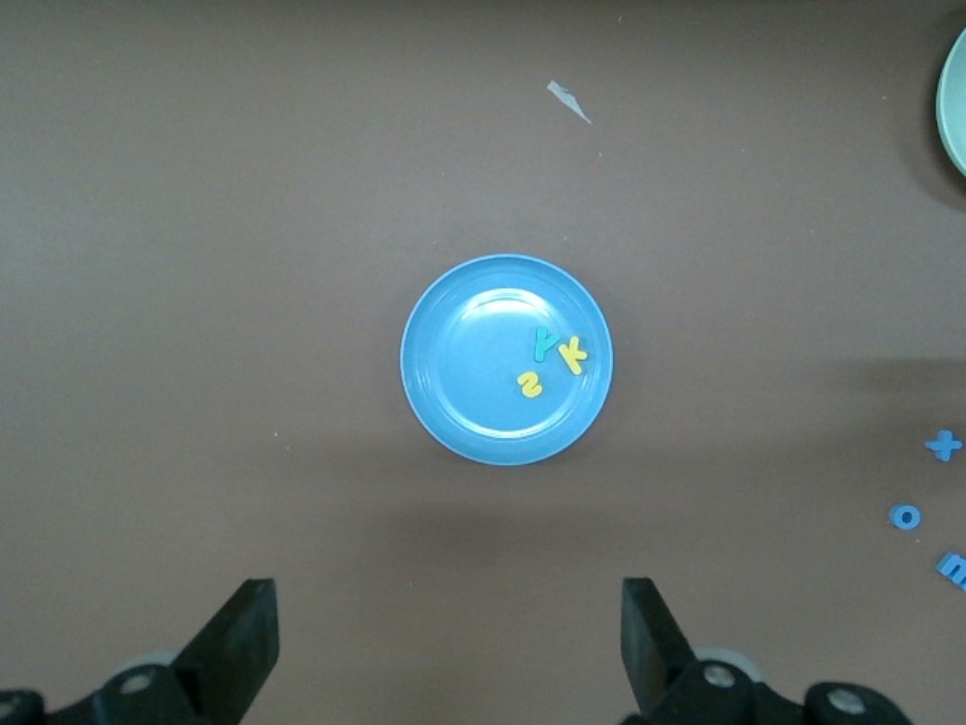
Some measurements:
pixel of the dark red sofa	not in this picture
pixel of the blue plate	(x=455, y=323)
